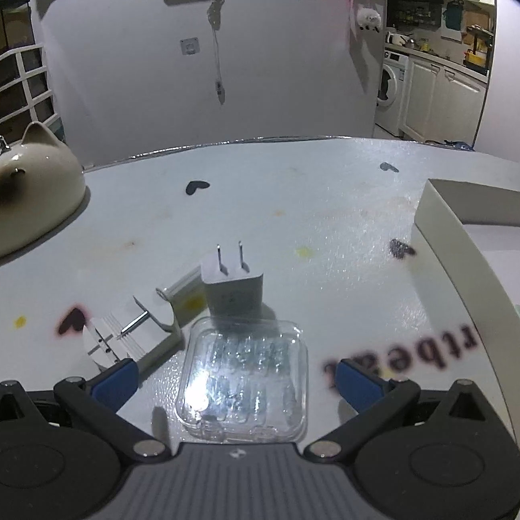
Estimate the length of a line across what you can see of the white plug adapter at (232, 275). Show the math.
True size ≈ 4.1 cm
Edge pixels: (232, 251), (232, 315)
Size in pixels = 315 - 251 = 64 px
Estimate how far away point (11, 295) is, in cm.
23.4
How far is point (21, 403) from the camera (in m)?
0.068
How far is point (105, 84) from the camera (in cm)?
71.7
